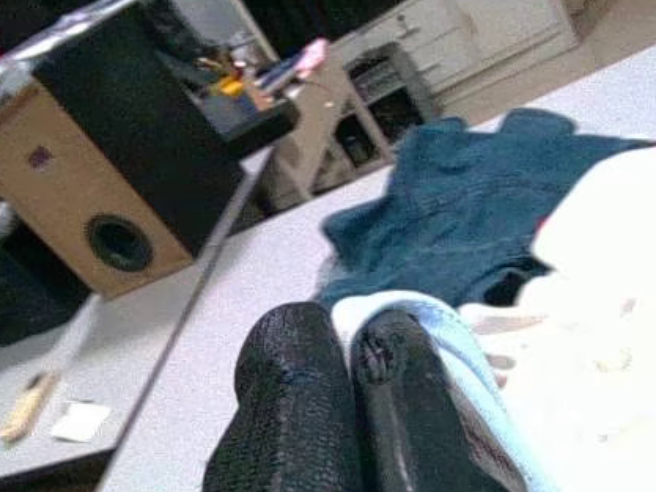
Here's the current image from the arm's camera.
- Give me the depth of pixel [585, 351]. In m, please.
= 0.324
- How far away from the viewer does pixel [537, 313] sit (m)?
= 0.377
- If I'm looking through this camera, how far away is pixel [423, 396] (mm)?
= 69
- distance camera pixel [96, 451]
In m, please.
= 0.685
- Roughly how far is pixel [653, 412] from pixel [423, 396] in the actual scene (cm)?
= 28.3
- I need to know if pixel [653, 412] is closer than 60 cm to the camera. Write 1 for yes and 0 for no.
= 1
